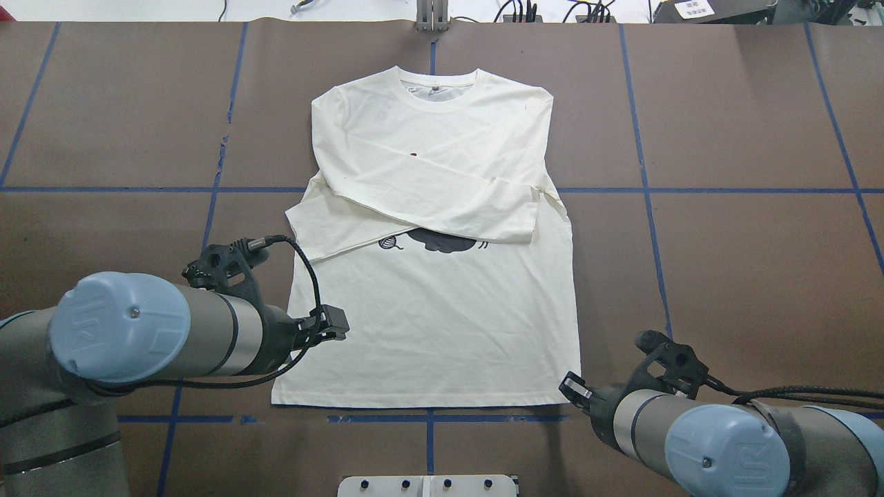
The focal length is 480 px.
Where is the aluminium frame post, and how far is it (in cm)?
(431, 15), 98.9 cm
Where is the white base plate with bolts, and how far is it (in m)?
(468, 485), 0.710 m
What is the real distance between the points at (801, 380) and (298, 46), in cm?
112.4
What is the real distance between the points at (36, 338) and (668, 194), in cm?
91.7
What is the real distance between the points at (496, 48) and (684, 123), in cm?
41.1
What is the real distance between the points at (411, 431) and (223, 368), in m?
0.398
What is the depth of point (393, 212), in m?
0.871
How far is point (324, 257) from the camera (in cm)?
84.9
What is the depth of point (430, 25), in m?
1.008
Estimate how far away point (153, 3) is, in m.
1.201
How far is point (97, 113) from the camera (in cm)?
94.3
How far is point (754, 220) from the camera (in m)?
0.888
